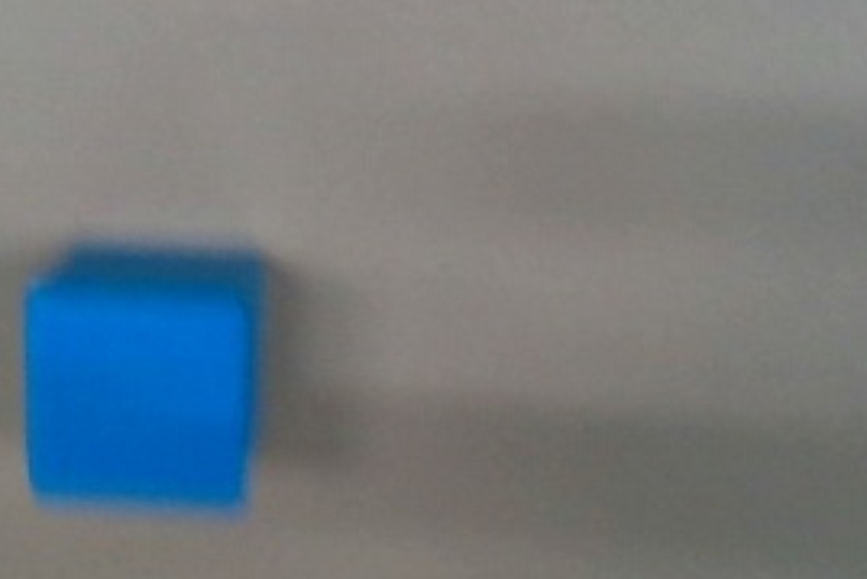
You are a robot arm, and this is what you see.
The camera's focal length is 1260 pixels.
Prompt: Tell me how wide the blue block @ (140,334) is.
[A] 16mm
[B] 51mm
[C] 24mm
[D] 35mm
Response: B

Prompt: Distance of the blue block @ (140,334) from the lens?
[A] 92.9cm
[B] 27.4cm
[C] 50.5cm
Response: B

